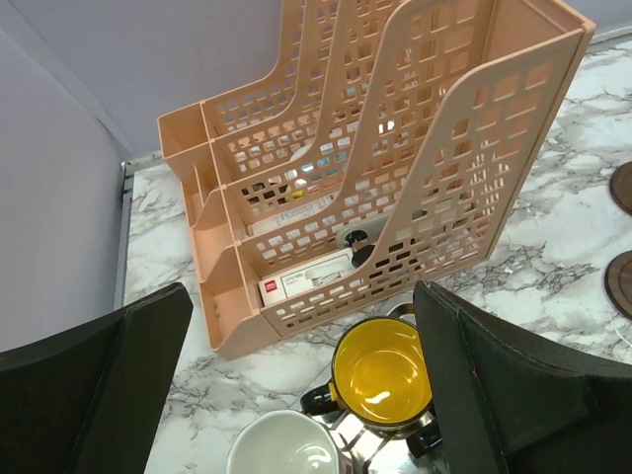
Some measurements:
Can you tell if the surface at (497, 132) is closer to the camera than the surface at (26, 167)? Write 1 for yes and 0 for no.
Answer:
1
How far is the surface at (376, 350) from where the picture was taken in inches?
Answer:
15.4 in.
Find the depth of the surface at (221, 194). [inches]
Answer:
17.1 in.
